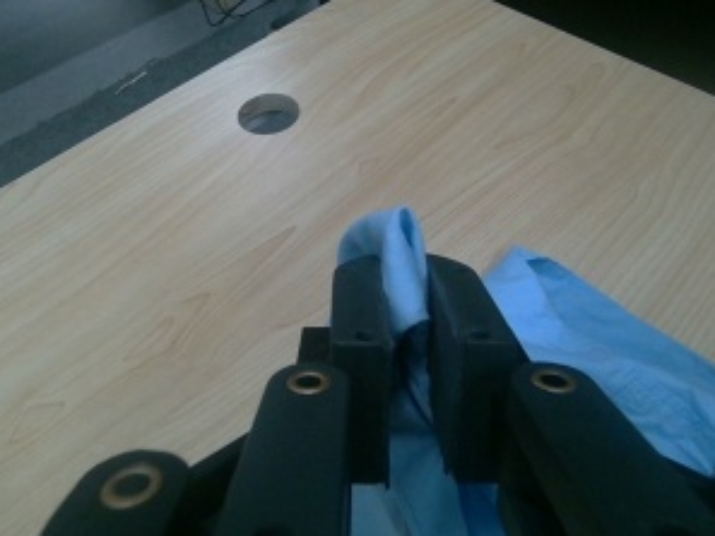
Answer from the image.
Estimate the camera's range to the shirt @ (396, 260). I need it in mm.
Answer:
109 mm.
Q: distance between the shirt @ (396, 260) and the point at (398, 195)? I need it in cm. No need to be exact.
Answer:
26 cm.
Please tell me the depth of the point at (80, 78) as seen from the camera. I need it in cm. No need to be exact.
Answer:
141 cm.
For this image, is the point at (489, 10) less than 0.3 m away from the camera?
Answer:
No.
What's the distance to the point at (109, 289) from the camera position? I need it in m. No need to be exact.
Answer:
0.32 m.
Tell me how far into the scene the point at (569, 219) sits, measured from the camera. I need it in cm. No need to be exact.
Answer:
34 cm.
